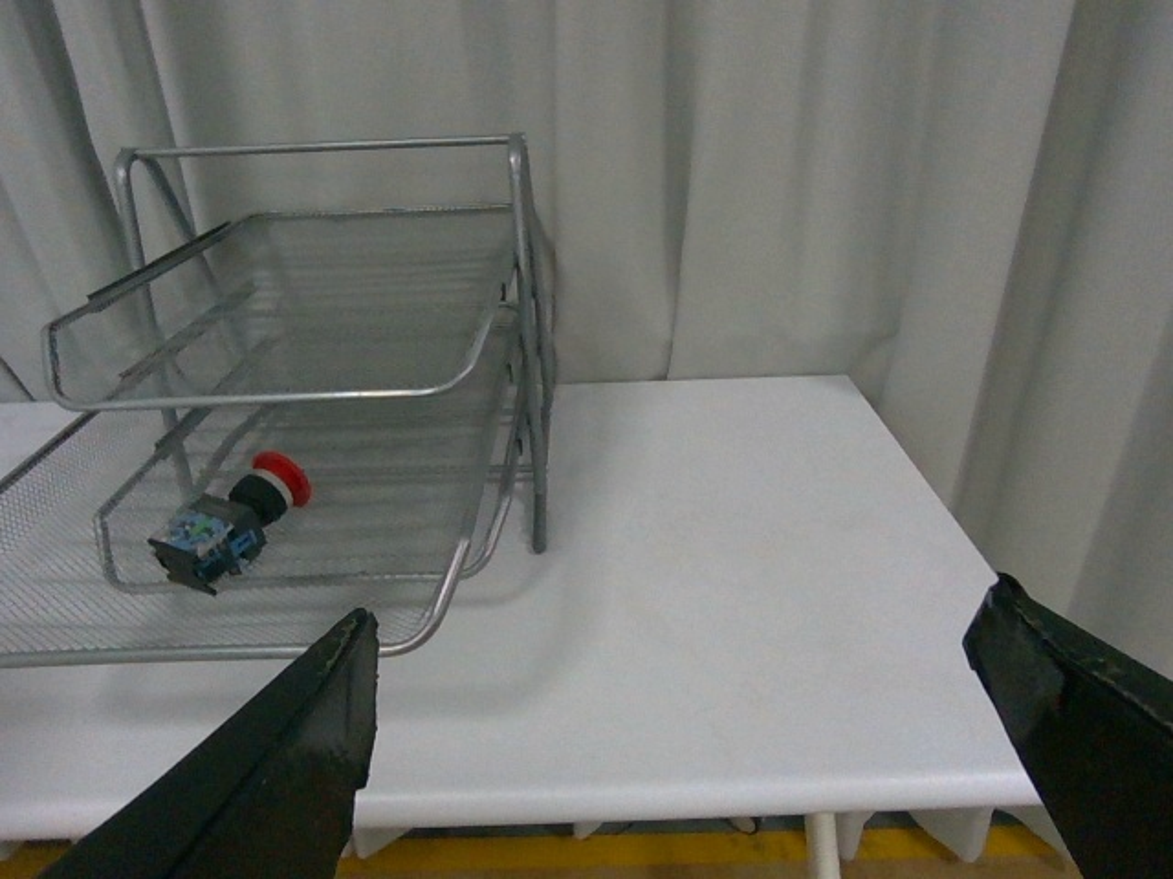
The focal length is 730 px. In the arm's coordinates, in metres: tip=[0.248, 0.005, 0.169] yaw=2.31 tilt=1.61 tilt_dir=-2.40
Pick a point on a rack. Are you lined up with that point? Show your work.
Rack: pixel (405, 392)
Where the gripper would land, going straight down: below the picture
Offset right in the picture ≈ -0.110 m
Offset up in the picture ≈ 0.289 m
Picture right, in the arm's axes = (cos(yaw), sin(yaw)) = (cos(2.31), sin(2.31)) = (-0.674, 0.739)
Picture up, in the arm's axes = (-sin(yaw), cos(yaw)) = (-0.739, -0.674)
Move = offset right × picture right + offset up × picture up = -0.110 × (-0.674, 0.739) + 0.289 × (-0.739, -0.674) = (-0.139, -0.276) m
New position = tip + move = (0.248, 0.005) + (-0.139, -0.276) = (0.109, -0.271) m
Length of the move = √((-0.139)² + (-0.276)²) = 0.309 m
Lined up (within 0.02 m)? 0.309 ≥ 0.02, so no
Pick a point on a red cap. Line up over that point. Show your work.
Red cap: pixel (275, 462)
Where the gripper would land, going straight down: below the picture
Offset right in the picture ≈ -0.185 m
Offset up in the picture ≈ 0.273 m
Picture right, in the arm's axes = (cos(yaw), sin(yaw)) = (cos(2.31), sin(2.31)) = (-0.674, 0.739)
Picture up, in the arm's axes = (-sin(yaw), cos(yaw)) = (-0.739, -0.674)
Move = offset right × picture right + offset up × picture up = -0.185 × (-0.674, 0.739) + 0.273 × (-0.739, -0.674) = (-0.077, -0.321) m
New position = tip + move = (0.248, 0.005) + (-0.077, -0.321) = (0.171, -0.316) m
Length of the move = √((-0.077)² + (-0.321)²) = 0.330 m
Lined up before the move (within 0.02 m)? 0.330 ≥ 0.02, so no
